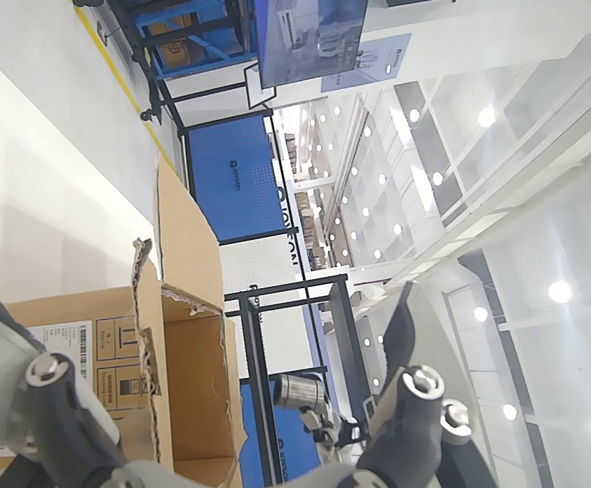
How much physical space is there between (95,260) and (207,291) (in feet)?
0.60

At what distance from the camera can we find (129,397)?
0.769 feet

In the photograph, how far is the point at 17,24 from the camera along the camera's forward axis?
49.95 inches

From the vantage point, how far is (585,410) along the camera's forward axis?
183.25 inches

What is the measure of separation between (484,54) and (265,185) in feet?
9.23

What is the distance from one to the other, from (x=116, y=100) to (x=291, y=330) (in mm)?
2461

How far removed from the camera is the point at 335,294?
119.4 centimetres

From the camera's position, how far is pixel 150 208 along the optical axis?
8.403 feet

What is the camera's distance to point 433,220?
603.3cm

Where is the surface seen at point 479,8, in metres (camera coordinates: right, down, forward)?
(1.745, -2.245, 3.501)

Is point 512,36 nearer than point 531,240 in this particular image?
Yes

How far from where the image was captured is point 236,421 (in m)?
0.54

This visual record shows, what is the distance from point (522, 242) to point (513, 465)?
3477mm

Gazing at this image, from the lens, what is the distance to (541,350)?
5.34m

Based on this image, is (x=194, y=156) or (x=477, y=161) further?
(x=477, y=161)

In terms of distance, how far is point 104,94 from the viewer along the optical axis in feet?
6.69

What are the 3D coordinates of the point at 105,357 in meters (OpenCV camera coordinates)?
(-0.152, 0.091, 0.243)

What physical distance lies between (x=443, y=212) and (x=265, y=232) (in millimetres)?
3740

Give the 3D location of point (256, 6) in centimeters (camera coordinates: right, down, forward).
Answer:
(-25.9, -160.3, 232.7)

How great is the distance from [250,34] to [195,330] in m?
2.69

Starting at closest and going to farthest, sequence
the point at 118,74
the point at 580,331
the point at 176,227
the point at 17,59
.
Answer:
the point at 176,227 < the point at 17,59 < the point at 118,74 < the point at 580,331

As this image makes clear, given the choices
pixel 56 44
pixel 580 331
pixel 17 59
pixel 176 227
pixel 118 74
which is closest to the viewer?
pixel 176 227

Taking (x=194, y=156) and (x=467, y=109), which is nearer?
(x=194, y=156)
